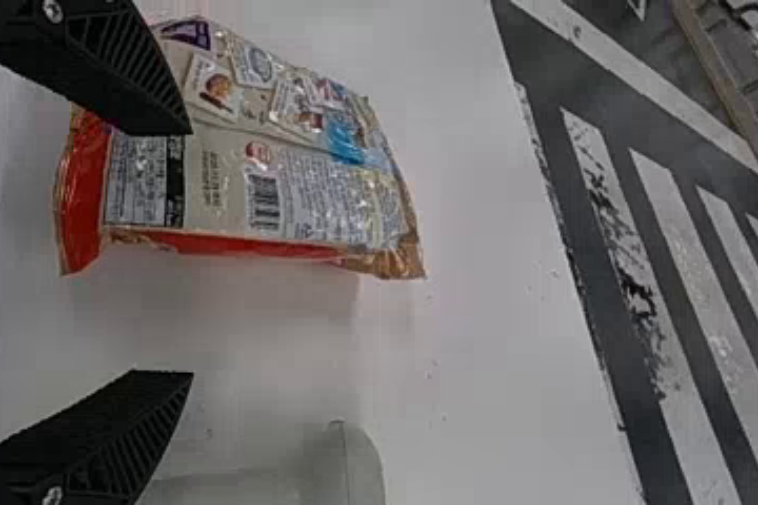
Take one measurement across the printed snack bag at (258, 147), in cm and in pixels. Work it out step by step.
Physical size ≈ 19.9 cm
Edge pixels: (69, 143), (391, 150)
Size in pixels = √((391 − 69)² + (150 − 143)²) = 322 px
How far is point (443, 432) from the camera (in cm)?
31.7
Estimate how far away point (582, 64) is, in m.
3.189
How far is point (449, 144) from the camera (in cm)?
46.8
